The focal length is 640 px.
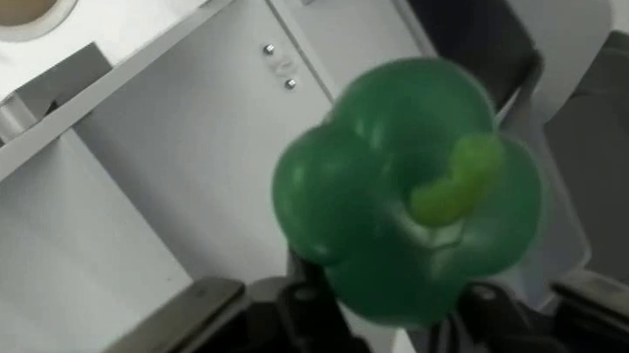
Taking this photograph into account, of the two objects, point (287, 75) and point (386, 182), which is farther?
point (287, 75)

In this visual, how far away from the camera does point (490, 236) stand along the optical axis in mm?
127

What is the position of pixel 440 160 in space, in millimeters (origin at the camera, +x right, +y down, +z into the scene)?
(23, -3, 122)

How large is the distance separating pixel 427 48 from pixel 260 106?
11.84 inches

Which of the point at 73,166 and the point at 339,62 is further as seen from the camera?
the point at 339,62

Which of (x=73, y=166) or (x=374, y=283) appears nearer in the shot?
(x=374, y=283)

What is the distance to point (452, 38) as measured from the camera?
783 mm

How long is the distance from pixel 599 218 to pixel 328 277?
40.74 inches

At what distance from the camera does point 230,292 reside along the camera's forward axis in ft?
0.400

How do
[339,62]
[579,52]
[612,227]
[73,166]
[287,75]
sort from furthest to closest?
[612,227]
[579,52]
[339,62]
[287,75]
[73,166]

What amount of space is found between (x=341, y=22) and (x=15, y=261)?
319 millimetres

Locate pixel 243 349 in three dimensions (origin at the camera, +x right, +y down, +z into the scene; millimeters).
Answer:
(-13, 31, 112)

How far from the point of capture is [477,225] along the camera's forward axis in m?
0.126

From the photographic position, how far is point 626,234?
1063 millimetres

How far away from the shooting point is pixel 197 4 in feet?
1.277

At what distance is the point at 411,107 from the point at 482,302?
4.0 cm

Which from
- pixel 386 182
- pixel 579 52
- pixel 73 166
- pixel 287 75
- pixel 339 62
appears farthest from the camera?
pixel 579 52

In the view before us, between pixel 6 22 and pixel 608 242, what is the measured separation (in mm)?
968

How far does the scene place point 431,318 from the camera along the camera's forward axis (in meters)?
0.127

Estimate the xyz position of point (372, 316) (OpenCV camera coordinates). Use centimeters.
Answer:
(1.1, 2.7, 12.5)

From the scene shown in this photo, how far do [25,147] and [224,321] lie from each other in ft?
0.520

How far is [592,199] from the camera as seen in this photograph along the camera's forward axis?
3.451 ft

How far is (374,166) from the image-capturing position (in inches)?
4.78
